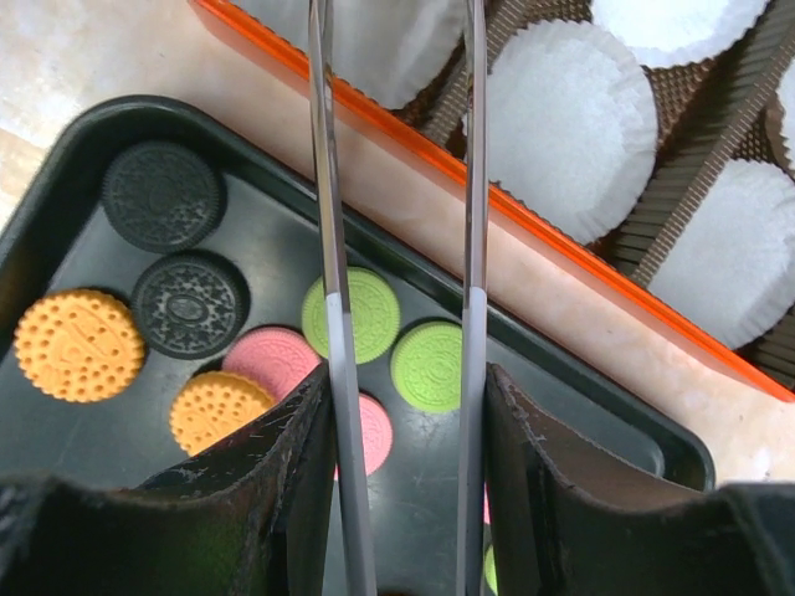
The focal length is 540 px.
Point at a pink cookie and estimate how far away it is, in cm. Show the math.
Position in the image: (271, 356)
Endpoints: (252, 379), (297, 333)
Size in pixels = √((297 - 252)² + (379 - 333)²) = 64 px
Physical size ≈ 2.9 cm
Depth = focal length · physical size / size in pixels = 540 · 2.9 / 64 = 24.5 cm
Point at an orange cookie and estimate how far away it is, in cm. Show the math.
Position in the image: (77, 340)
Endpoints: (79, 289), (79, 401)
Size in pixels = 401 - 289 = 112 px
Physical size ≈ 4.8 cm
Depth = focal length · physical size / size in pixels = 540 · 4.8 / 112 = 23.1 cm
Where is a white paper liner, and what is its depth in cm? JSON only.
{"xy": [728, 279], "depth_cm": 27.5}
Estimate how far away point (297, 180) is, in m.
0.213
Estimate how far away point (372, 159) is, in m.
0.241
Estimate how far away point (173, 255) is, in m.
0.224
